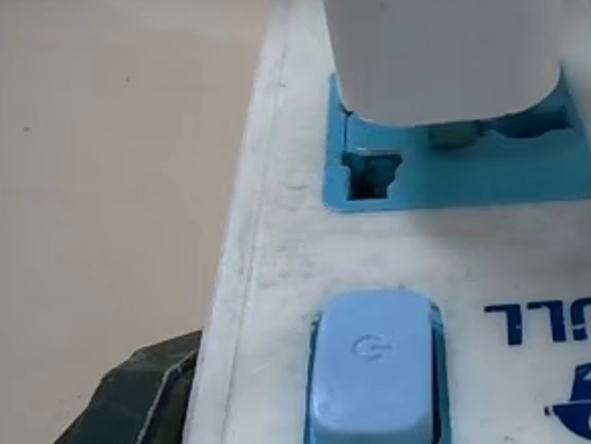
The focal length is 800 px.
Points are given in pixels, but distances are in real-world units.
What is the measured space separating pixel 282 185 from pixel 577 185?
3.3cm

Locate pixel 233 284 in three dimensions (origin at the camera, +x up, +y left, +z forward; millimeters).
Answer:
(-6, 6, 82)

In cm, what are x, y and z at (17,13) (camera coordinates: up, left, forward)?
(5.7, 7.5, 23.6)

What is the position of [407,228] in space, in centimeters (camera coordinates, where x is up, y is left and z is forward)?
(-0.1, -1.2, 8.4)

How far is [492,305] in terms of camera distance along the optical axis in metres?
0.075

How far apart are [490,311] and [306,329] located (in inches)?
0.69

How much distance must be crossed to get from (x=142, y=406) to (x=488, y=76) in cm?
4.4

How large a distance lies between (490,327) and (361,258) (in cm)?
1.6

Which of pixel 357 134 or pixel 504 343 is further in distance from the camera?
pixel 357 134

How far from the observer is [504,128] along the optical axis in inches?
3.75

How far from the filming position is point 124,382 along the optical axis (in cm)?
7.7

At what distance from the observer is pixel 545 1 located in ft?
0.237

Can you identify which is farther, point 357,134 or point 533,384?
point 357,134

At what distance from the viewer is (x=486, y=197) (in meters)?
0.086

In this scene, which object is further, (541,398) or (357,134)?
(357,134)

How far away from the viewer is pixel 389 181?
0.093m

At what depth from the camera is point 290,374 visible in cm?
7.2

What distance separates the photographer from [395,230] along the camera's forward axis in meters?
0.084

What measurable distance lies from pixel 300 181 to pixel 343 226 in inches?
0.40

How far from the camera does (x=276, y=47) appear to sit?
0.404ft

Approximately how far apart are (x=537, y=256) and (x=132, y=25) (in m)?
0.169
